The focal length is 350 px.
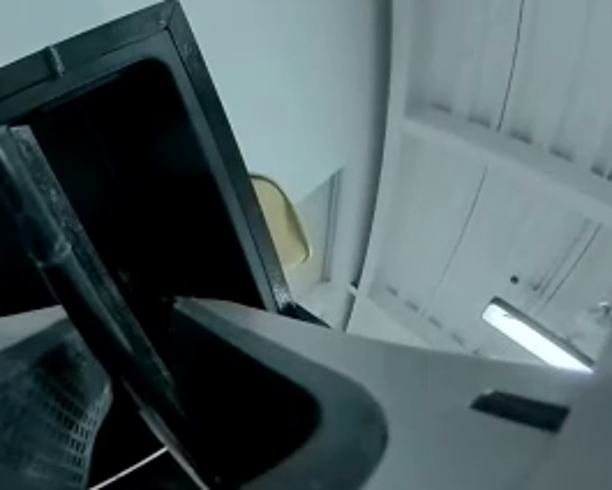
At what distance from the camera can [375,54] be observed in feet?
6.14

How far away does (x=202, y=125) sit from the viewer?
0.25 m

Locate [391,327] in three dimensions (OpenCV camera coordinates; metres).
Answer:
(0.824, 0.782, 3.706)

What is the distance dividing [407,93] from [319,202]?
97.9 cm

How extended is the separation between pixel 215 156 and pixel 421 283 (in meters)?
3.16

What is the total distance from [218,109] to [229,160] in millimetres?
43

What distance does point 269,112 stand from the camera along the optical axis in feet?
4.62

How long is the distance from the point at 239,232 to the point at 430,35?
202.0cm

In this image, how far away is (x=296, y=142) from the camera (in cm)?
168.6

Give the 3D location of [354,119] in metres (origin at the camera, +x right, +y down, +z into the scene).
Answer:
(0.306, -0.689, 2.021)

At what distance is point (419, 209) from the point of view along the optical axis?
107.50 inches

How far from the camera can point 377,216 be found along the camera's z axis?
283.0 cm

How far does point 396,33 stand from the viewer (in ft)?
5.70

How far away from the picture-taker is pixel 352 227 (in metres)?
2.93

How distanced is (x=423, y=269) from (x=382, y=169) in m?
1.01

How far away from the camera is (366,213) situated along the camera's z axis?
9.505 feet

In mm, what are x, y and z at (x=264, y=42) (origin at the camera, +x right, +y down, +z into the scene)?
(-105, -738, 1181)
